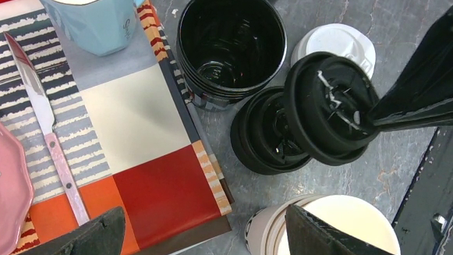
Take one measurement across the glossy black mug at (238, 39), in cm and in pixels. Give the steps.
Real size ≈ 9.3 cm
Edges: (178, 63), (282, 22)
Apparent size = √((282 - 178)² + (63 - 22)²) = 112 px
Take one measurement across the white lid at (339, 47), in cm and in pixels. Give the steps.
Real size ≈ 8.5 cm
Edges: (299, 41), (375, 54)
Apparent size = √((375 - 299)² + (54 - 41)²) = 77 px
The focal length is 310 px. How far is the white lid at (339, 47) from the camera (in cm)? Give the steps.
Distance from the camera = focal length × real size / apparent size = 310 × 8.5 / 77 = 34.2 cm
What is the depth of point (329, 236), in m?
0.100
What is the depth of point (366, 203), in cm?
20.9
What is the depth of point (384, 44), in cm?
38.6
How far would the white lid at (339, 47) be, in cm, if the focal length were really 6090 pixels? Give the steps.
Distance from the camera = focal length × real size / apparent size = 6090 × 8.5 / 77 = 672.3 cm
